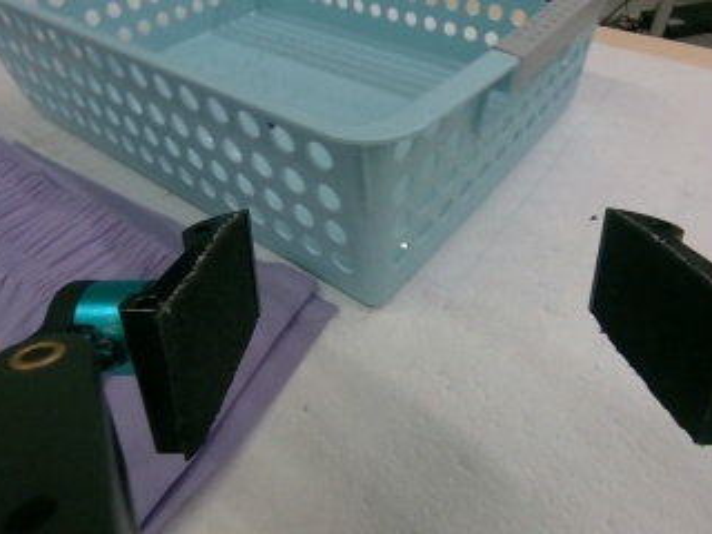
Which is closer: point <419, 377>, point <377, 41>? point <419, 377>
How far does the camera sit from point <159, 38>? 0.35 m
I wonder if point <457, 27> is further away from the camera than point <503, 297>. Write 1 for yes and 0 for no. 1
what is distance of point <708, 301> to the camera 0.07 m
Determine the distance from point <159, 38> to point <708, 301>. 0.37 m
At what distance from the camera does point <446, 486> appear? 0.14 m
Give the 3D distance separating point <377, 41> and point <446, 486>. 0.31 m
